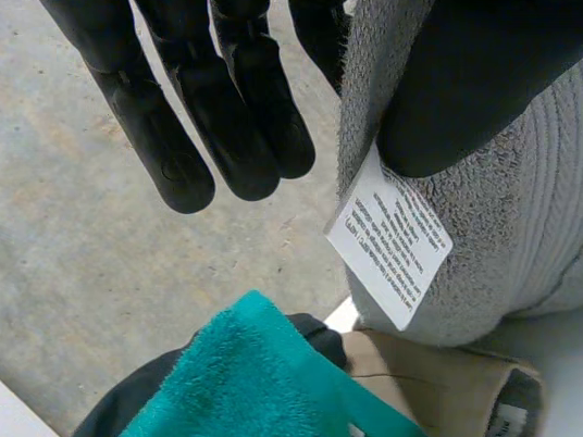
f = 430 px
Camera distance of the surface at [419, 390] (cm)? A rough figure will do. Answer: Estimated at 28 cm.
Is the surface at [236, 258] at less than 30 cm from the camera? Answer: No
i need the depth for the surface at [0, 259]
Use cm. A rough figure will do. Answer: Estimated at 57 cm.
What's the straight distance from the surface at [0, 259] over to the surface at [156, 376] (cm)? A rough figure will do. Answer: I'd say 46 cm.
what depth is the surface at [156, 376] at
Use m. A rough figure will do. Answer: Approximately 0.23 m.
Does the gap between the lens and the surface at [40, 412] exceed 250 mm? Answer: Yes
